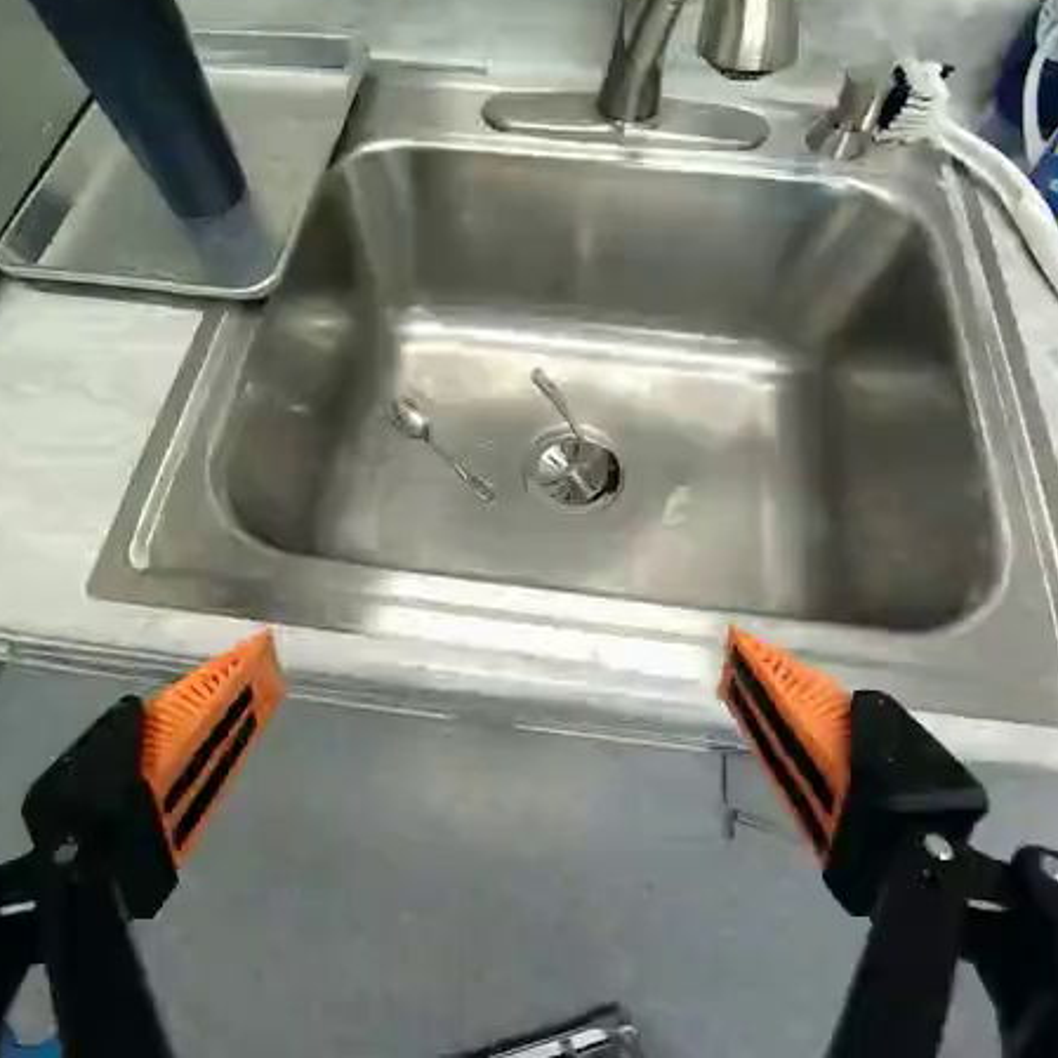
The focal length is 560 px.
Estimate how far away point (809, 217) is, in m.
0.523
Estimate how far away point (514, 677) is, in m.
0.339
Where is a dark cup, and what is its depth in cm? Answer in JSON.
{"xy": [142, 81], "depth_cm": 37.5}
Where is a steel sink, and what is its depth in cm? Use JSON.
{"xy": [830, 479], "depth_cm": 56.1}
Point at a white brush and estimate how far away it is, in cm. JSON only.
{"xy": [1030, 225], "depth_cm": 44.8}
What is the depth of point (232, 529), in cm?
37.7
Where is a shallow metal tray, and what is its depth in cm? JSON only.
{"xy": [97, 262], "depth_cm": 46.3}
